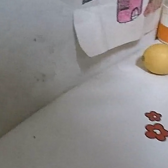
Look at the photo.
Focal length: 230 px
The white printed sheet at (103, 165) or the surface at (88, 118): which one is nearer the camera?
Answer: The white printed sheet at (103, 165), I think.
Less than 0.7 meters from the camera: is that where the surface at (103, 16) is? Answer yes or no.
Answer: Yes
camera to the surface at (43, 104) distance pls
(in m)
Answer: Approximately 0.29 meters.
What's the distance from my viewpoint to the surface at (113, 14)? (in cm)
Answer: About 35 centimeters from the camera.
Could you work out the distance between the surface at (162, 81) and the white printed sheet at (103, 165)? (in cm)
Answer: Best guess: 21 centimeters.
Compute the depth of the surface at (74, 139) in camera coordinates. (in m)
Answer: Approximately 0.24 meters.
